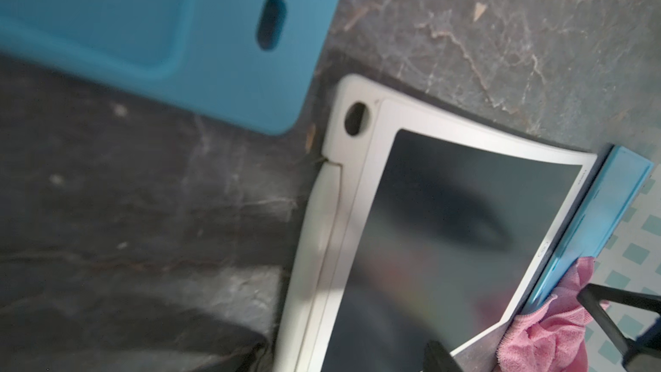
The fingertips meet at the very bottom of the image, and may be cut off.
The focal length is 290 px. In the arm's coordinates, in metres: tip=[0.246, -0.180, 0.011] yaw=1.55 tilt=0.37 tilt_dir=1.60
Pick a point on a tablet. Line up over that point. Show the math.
Tablet: at (442, 200)
Going straight down, the gripper lands at: (338, 349)
Gap right in the image ≈ 0.044 m
Gap up in the image ≈ 0.041 m
Image right, in the arm's axes = (cos(yaw), sin(yaw)) = (cos(1.55), sin(1.55)) = (0.021, 1.000)
Image up, in the arm's axes = (-sin(yaw), cos(yaw)) = (-1.000, 0.021)
Move = gap right × image right + gap up × image up = 0.044 × (0.021, 1.000) + 0.041 × (-1.000, 0.021) = (-0.040, 0.045) m
New position = tip + move = (0.246, -0.180) + (-0.040, 0.045) = (0.206, -0.135) m
Length of the move = √((-0.040)² + 0.045²) = 0.060 m
Lined up before moving (within 0.02 m)? 0.060 ≥ 0.02, so no
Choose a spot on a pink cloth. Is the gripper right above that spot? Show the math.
Pink cloth: at (542, 349)
Going straight down, the gripper lands at: (338, 349)
Gap right in the image ≈ 0.247 m
Gap up in the image ≈ -0.179 m
Image right, in the arm's axes = (cos(yaw), sin(yaw)) = (cos(1.55), sin(1.55)) = (0.021, 1.000)
Image up, in the arm's axes = (-sin(yaw), cos(yaw)) = (-1.000, 0.021)
Move = gap right × image right + gap up × image up = 0.247 × (0.021, 1.000) + (-0.179) × (-1.000, 0.021) = (0.184, 0.243) m
New position = tip + move = (0.246, -0.180) + (0.184, 0.243) = (0.430, 0.063) m
Length of the move = √(0.184² + 0.243²) = 0.305 m
Lined up (within 0.02 m)? 0.305 ≥ 0.02, so no
